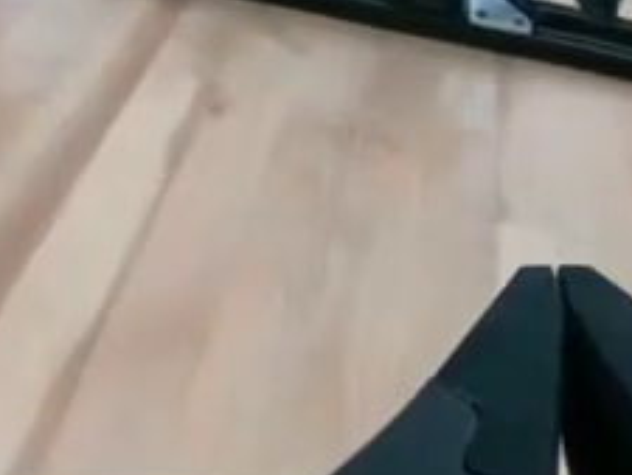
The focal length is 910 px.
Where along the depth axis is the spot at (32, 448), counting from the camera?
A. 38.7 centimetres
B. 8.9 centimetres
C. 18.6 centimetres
A
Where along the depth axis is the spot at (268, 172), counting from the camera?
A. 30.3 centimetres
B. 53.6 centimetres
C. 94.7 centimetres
B
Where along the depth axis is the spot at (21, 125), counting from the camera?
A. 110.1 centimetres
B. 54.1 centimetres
B
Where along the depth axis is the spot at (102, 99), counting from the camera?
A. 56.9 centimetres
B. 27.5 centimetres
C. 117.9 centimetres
A
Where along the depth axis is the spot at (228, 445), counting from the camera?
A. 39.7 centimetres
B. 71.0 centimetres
A
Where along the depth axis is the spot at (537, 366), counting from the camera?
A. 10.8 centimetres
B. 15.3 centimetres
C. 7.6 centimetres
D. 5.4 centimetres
C
